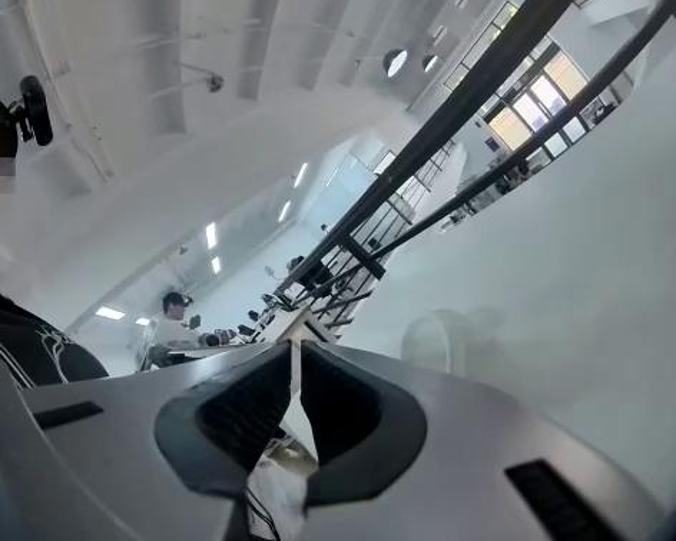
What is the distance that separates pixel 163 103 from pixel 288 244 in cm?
540.7

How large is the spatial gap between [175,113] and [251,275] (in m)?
5.26

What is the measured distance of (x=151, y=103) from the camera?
1672mm

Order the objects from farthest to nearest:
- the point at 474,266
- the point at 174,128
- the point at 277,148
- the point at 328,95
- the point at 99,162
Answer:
1. the point at 328,95
2. the point at 277,148
3. the point at 174,128
4. the point at 99,162
5. the point at 474,266

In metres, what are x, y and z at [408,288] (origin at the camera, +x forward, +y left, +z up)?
(0.608, -0.197, -0.051)

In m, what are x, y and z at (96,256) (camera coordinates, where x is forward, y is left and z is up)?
(1.651, 2.886, 0.064)

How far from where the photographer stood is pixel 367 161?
6180 millimetres

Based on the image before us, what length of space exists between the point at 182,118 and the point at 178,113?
9.2 cm

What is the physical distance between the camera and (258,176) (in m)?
3.13

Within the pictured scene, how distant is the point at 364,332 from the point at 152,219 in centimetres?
300.4

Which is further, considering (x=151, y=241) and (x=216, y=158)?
(x=216, y=158)

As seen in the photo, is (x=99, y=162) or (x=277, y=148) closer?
(x=99, y=162)

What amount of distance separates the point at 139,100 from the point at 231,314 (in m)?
6.16

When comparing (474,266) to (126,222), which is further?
(126,222)

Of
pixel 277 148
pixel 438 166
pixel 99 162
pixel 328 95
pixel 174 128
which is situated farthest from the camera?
pixel 438 166

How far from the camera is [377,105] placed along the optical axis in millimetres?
5489

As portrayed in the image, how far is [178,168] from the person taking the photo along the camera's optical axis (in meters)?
2.38

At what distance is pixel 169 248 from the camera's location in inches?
89.79

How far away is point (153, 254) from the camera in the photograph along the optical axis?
6.922ft

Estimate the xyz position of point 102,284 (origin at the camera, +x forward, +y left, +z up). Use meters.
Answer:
(1.677, 2.751, -0.268)

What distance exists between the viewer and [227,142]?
2.86 meters

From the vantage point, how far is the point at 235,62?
7.336 ft

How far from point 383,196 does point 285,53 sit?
4307 millimetres
